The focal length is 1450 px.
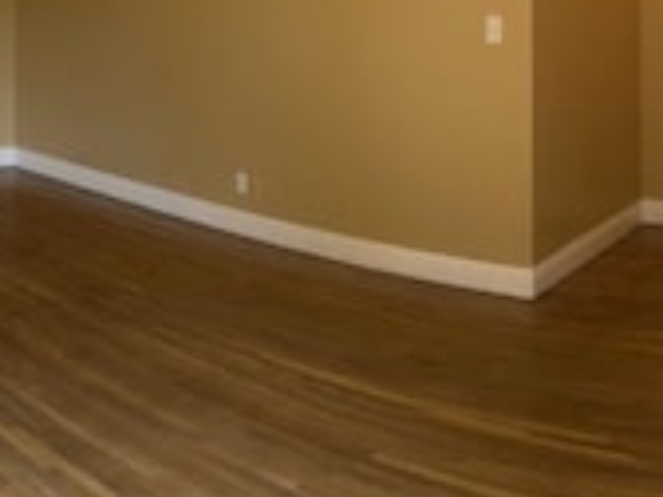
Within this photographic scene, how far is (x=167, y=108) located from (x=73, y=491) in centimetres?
411

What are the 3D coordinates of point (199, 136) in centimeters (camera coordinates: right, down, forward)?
(-66, -56, 716)

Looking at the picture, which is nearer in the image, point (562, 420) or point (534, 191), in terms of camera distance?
point (562, 420)

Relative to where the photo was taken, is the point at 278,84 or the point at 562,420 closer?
the point at 562,420

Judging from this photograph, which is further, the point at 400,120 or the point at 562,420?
the point at 400,120

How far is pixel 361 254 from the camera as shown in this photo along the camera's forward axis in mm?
6227

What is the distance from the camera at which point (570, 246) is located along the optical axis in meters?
6.18

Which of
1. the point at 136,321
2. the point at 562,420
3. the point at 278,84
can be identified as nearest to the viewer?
the point at 562,420

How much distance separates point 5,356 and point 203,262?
1.70 metres

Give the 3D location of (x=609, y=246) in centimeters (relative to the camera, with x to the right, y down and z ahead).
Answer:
(126, -2, 670)

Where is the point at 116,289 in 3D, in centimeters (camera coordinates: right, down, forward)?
(-84, 16, 567)

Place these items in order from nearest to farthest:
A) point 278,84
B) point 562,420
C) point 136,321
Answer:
point 562,420 → point 136,321 → point 278,84

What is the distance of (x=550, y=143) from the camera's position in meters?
5.83

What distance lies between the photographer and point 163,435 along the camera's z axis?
12.8 ft

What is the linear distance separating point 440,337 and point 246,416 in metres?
1.12

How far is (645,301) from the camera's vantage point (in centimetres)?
566

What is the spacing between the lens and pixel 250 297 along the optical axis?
5.57m

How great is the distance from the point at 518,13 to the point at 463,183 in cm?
72

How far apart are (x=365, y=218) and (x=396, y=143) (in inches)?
14.9

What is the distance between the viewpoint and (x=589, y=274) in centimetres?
614

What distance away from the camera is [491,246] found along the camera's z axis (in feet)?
18.9

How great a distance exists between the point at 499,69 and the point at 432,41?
356 mm

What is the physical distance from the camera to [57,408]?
412 cm
